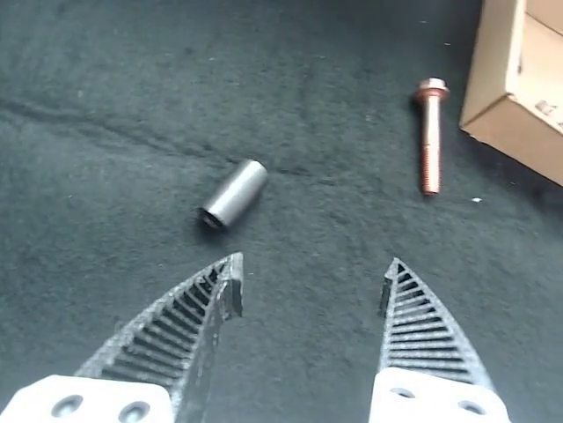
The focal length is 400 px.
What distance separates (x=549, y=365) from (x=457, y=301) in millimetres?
58

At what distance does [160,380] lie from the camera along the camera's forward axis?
82 millimetres

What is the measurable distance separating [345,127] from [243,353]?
0.436 ft

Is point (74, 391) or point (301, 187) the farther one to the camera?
point (301, 187)

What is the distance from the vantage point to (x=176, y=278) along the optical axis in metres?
0.173

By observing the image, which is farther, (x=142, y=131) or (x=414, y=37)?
(x=414, y=37)

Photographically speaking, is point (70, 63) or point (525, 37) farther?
point (525, 37)

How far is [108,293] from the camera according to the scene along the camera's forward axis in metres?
0.164

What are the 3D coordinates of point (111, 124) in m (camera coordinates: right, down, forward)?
(-0.082, -0.043, 0.191)

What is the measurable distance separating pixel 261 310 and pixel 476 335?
11.0 cm

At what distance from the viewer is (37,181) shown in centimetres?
17.3

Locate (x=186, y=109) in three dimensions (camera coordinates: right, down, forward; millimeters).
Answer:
(-49, -53, 204)

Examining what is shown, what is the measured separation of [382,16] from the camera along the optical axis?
266 millimetres

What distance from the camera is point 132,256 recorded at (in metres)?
0.171

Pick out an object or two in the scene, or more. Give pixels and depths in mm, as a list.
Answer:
- bolt (427, 134): 231 mm

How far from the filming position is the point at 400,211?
21.4 cm

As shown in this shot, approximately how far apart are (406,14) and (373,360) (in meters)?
0.227

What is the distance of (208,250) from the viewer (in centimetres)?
18.0
